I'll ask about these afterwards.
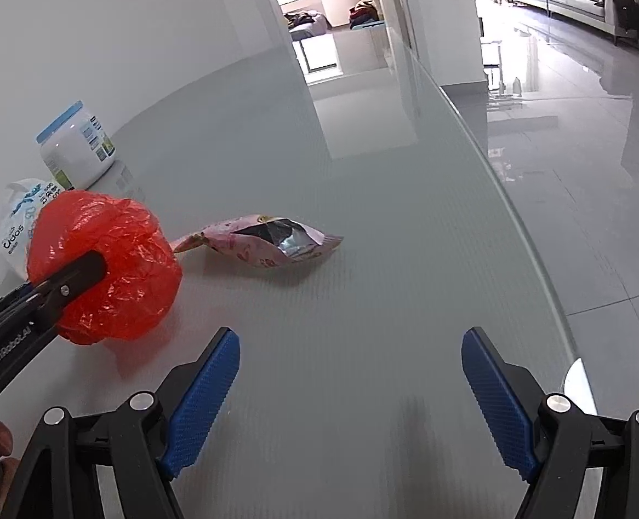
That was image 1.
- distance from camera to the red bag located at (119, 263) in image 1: 153 mm
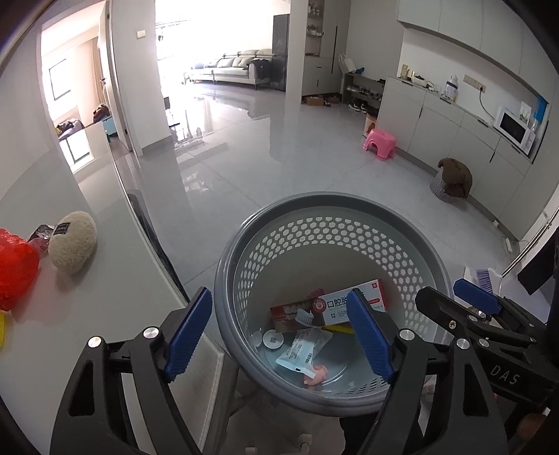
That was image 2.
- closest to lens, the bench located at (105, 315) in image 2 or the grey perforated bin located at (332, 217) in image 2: the bench
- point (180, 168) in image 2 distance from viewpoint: 1645 mm
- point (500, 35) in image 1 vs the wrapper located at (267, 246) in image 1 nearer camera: the wrapper located at (267, 246) in image 1
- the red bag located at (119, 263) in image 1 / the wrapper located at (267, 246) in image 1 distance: 89 mm
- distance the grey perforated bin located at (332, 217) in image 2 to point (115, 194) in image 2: 326 mm
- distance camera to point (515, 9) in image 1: 3698 mm
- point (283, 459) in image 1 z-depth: 143 mm
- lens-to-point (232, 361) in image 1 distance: 112 mm
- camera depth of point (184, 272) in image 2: 1013 mm
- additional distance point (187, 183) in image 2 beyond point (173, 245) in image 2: 382 mm
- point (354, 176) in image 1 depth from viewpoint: 278 mm
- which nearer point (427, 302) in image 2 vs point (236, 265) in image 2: point (427, 302) in image 2
